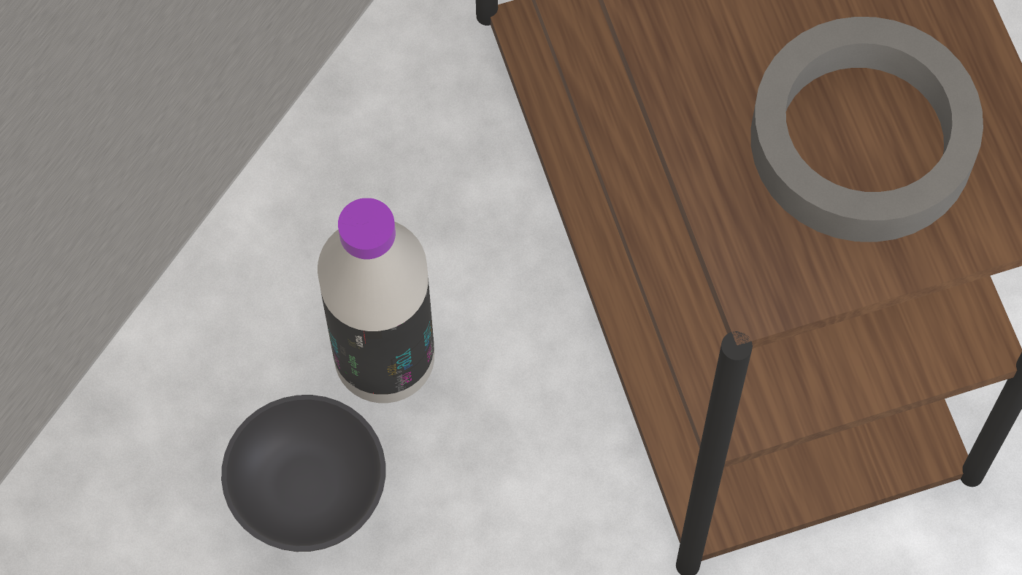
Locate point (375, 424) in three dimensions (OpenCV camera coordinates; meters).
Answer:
(-0.080, 0.081, 1.470)

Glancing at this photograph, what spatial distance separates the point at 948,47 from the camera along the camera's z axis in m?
1.172

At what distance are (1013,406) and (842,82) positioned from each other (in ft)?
0.837

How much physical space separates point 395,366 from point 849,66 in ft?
1.225

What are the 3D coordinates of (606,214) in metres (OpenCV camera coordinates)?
(0.059, -0.044, 1.511)

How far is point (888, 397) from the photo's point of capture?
128.5 cm

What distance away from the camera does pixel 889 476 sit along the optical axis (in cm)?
144.6

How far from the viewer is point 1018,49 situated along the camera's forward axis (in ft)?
5.138

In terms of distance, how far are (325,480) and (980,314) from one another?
0.398 m

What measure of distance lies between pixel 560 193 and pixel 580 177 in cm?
1.7

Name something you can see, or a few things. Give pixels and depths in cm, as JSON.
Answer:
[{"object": "bowl", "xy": [303, 473], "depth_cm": 145.4}]

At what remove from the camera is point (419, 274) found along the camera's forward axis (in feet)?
4.441

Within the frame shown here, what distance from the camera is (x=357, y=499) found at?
1.444 m

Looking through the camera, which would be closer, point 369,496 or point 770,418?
point 770,418

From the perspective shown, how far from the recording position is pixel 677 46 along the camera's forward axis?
1.173 metres

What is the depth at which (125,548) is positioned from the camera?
1441mm

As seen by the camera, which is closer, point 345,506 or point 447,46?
point 345,506

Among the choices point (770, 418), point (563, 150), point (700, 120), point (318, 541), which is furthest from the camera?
point (563, 150)
